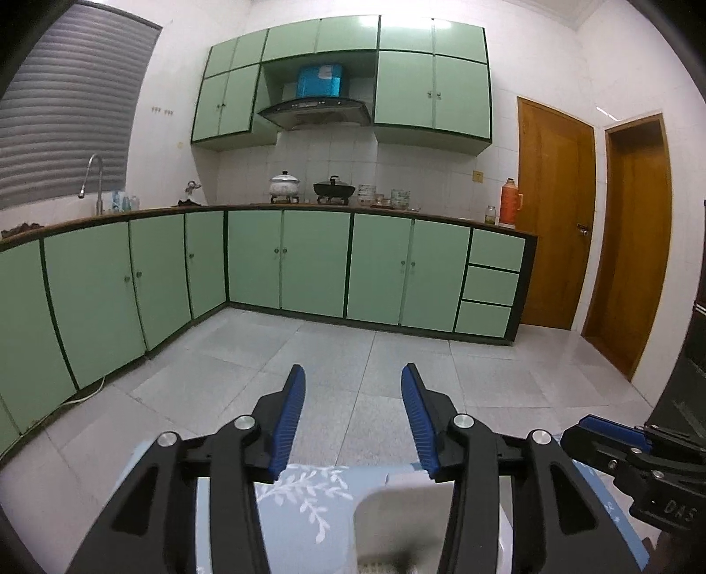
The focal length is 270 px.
[request] Next: the spot at pixel [456, 227] or the spot at pixel [554, 415], which is closer to the camera?
[reply] the spot at pixel [554, 415]
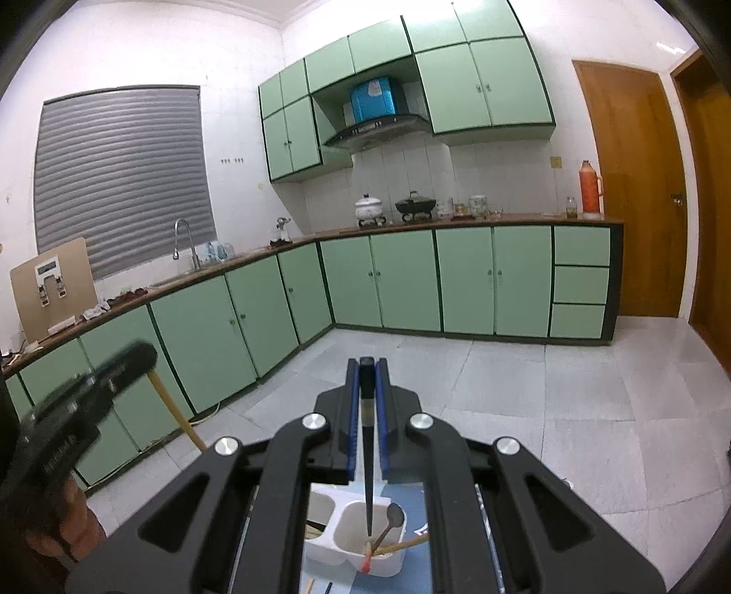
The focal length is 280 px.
[request] Next: the spot at pixel [605, 314] or the spot at pixel [322, 241], which is closer to the camera?
[reply] the spot at pixel [605, 314]
